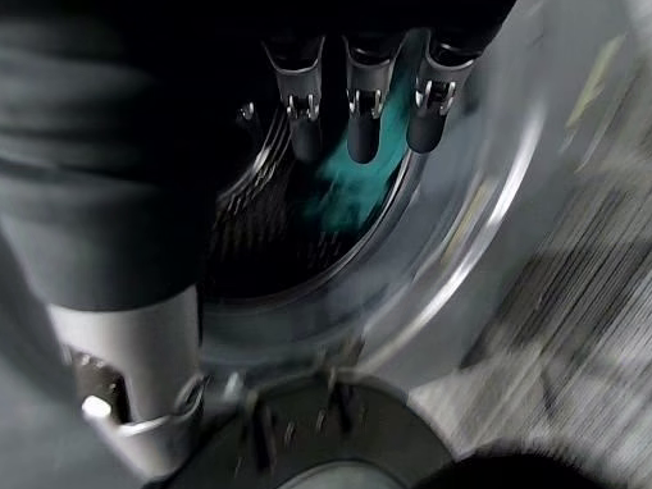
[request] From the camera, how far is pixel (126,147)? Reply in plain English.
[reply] About 60 millimeters.
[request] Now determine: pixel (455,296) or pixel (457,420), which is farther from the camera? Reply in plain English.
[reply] That's pixel (457,420).
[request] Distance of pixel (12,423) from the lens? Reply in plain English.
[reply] Estimated at 205 millimeters.
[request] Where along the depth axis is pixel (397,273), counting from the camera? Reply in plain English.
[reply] 402 millimeters, roughly.
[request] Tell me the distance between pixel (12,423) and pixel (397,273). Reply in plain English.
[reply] About 315 millimeters apart.
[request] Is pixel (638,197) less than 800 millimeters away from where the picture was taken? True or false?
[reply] true
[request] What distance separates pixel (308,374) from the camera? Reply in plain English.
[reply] Roughly 339 millimeters from the viewpoint.
